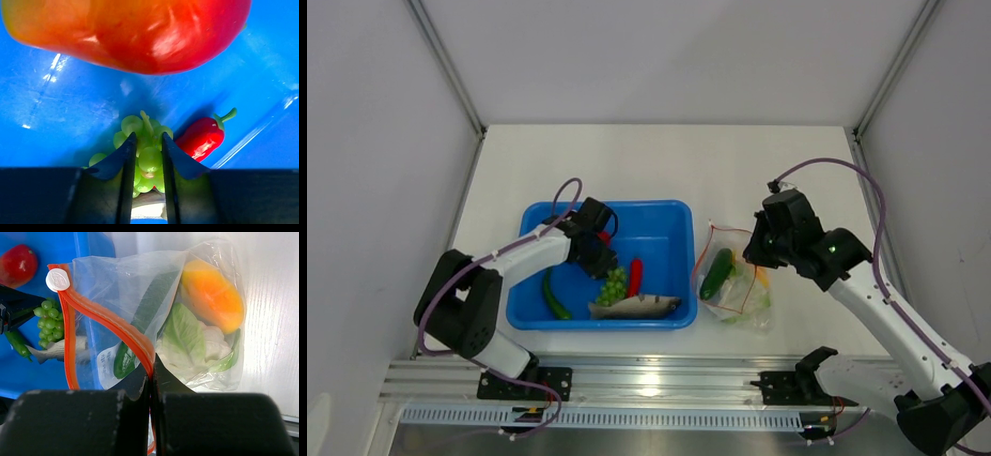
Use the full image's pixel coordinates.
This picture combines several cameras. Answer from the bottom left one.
What's your best estimate of how long the mango at (212,295) is?
Options: 29.7 cm | 12.8 cm | 19.5 cm | 45.4 cm
12.8 cm
Can the hand, opened 10 cm, get around the mango at (212,295)?
Options: Yes | No
Yes
